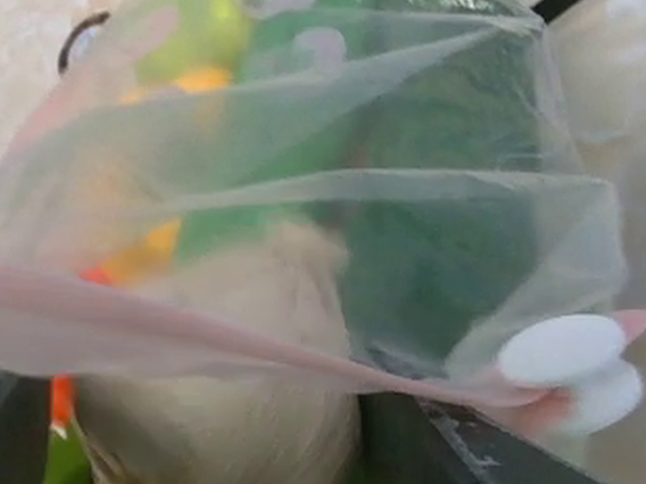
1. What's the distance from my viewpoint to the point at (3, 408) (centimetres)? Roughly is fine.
11
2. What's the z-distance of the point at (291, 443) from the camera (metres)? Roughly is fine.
0.13
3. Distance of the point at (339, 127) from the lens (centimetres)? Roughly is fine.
19
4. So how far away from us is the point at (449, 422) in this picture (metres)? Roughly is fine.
0.11
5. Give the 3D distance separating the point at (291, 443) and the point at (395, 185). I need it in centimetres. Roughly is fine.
7
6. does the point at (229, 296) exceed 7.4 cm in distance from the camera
Yes.
